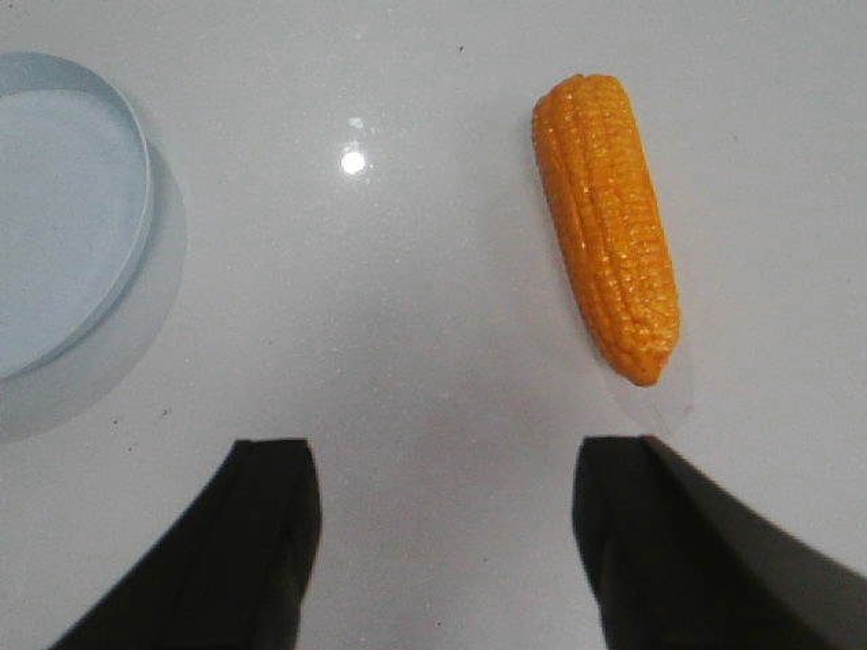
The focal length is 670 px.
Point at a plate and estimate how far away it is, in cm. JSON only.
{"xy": [73, 148], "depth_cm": 35.7}
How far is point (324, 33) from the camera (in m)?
0.364
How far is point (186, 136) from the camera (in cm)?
35.3
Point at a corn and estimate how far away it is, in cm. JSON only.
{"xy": [600, 195], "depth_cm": 27.1}
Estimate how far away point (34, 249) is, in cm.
33.9
